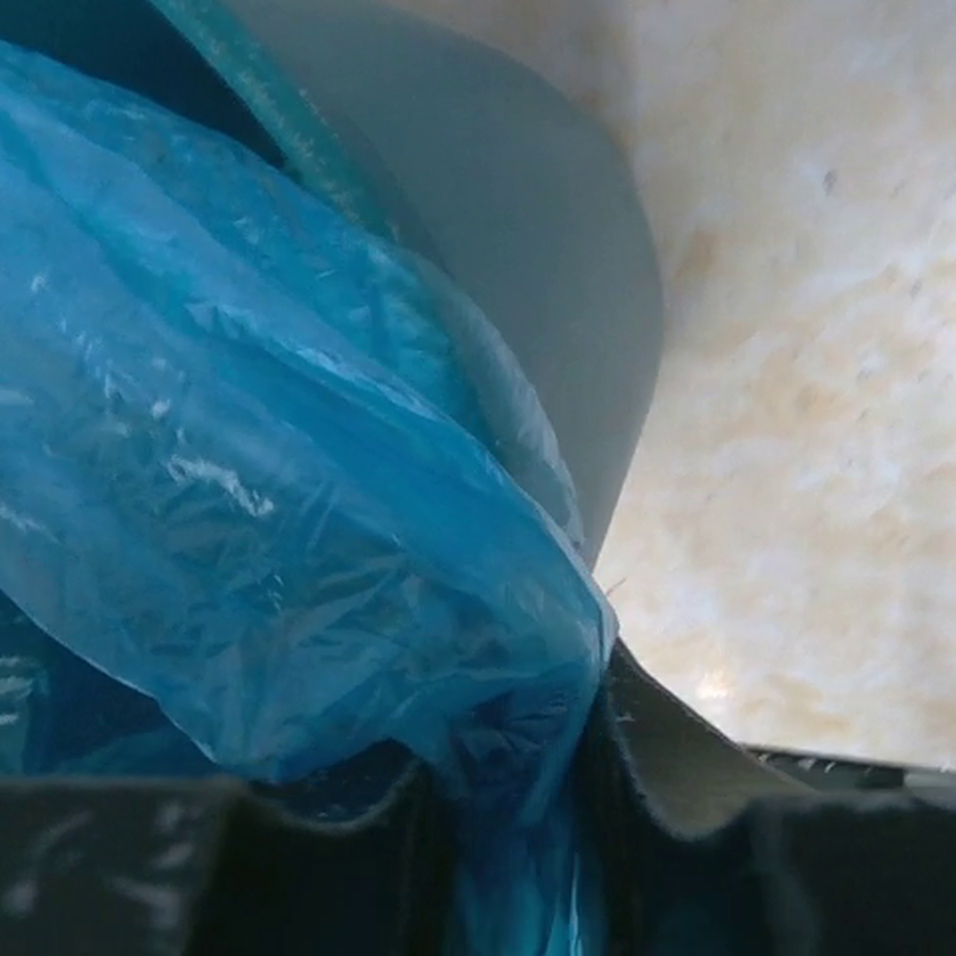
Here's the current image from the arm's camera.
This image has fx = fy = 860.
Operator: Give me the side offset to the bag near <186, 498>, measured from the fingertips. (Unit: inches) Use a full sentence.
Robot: Measured left/right from the fingertips, the bag near <186, 498> sits 1.7 in left.
